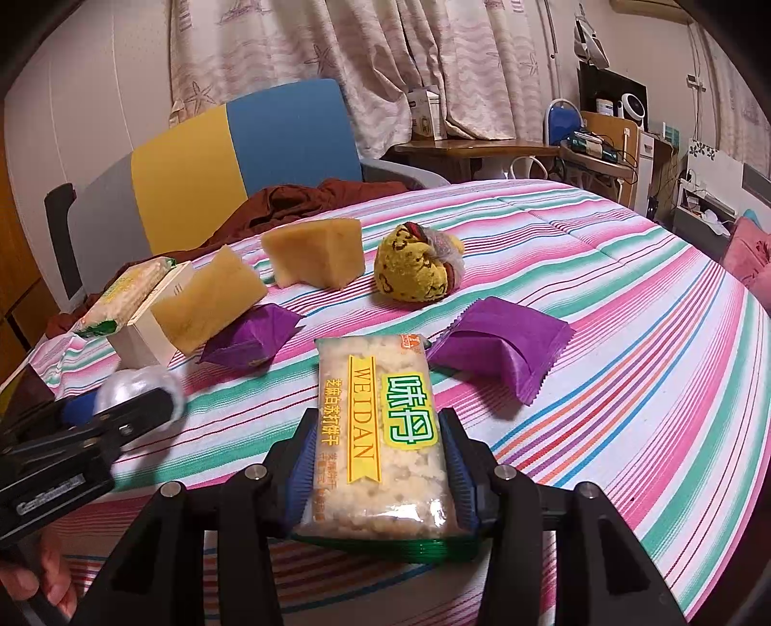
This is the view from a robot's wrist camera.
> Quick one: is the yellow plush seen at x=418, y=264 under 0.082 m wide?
Yes
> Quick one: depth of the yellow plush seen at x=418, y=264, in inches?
7.0 in
